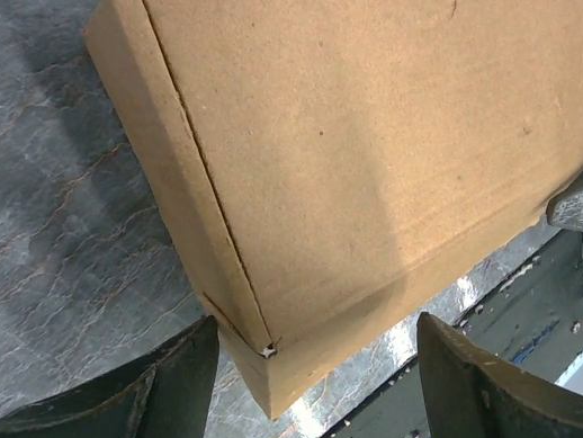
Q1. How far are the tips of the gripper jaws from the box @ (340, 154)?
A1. Around 59 mm

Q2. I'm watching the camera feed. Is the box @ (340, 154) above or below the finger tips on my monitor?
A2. Above

